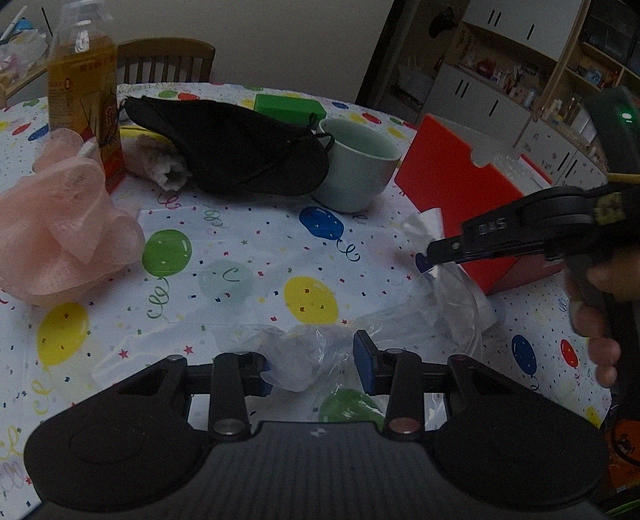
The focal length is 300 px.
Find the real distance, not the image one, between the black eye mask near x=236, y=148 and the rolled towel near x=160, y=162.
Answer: 7.1 cm
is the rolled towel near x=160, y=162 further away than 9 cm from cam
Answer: yep
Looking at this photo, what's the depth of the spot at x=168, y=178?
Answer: 23.2 cm
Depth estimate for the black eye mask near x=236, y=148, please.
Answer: 25.4 cm
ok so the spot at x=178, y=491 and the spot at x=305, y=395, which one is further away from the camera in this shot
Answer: the spot at x=305, y=395
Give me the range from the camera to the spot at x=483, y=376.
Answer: 7.7 cm
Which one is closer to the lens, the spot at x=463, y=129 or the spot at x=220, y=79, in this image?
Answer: the spot at x=463, y=129
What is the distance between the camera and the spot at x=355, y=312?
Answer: 21.5 cm
